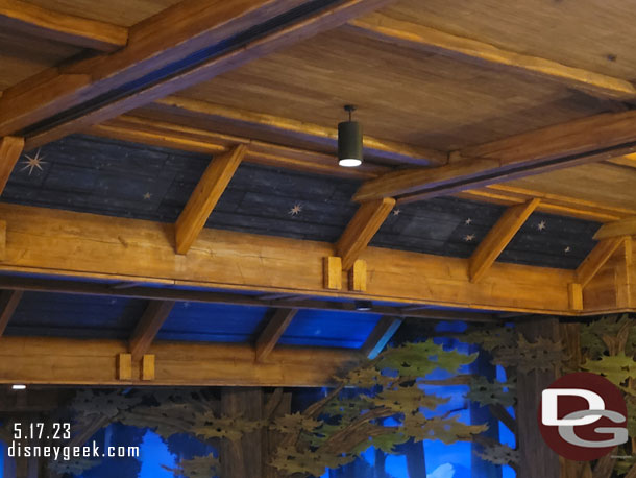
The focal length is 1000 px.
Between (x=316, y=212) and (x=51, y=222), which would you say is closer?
(x=51, y=222)

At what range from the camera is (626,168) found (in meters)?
6.60

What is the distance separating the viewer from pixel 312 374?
28.5 ft

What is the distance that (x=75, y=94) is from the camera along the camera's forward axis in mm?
4234

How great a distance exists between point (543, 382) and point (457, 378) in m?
0.82

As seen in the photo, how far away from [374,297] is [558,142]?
1.98 metres

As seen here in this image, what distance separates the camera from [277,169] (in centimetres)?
622

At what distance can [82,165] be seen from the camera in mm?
5531

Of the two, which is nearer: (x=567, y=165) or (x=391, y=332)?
(x=567, y=165)

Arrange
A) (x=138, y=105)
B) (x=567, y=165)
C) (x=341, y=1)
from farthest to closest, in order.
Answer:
(x=567, y=165)
(x=138, y=105)
(x=341, y=1)

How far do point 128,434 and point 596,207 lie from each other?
495 centimetres

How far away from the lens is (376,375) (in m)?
8.60

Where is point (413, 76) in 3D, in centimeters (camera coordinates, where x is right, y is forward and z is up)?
(46, 480, 78)

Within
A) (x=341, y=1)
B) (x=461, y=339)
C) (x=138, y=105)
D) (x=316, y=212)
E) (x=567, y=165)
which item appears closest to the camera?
(x=341, y=1)

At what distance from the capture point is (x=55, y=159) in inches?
214

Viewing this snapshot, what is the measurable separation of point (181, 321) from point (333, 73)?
3545 mm

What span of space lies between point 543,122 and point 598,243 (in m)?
2.96

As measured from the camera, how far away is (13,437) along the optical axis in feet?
32.5

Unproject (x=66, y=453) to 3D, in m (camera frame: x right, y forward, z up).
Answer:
(-2.37, 9.39, -2.02)

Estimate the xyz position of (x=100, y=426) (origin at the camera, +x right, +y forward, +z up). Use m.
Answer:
(-1.95, 8.97, -1.68)

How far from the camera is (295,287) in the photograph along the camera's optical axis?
21.4 ft

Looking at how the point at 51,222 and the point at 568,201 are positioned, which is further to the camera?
the point at 568,201

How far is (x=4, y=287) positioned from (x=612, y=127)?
11.8 feet
